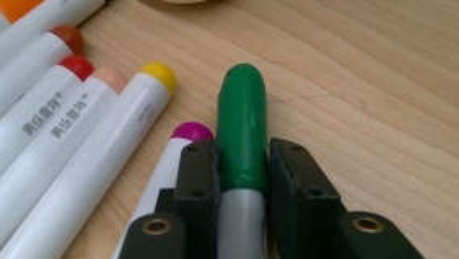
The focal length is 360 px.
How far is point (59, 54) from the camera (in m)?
0.134
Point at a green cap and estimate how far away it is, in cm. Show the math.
Pixel: (240, 134)
Endpoints: (216, 129), (265, 128)
Size in pixels = sqrt((265 - 216)^2 + (129 - 128)^2) = 49 px
Real size: about 1.3 cm
Depth = focal length * real size / size in pixels = 360 * 1.3 / 49 = 9.6 cm
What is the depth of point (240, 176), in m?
0.089
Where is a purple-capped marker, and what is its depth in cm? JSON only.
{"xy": [191, 132], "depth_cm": 11.0}
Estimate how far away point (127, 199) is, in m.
0.116
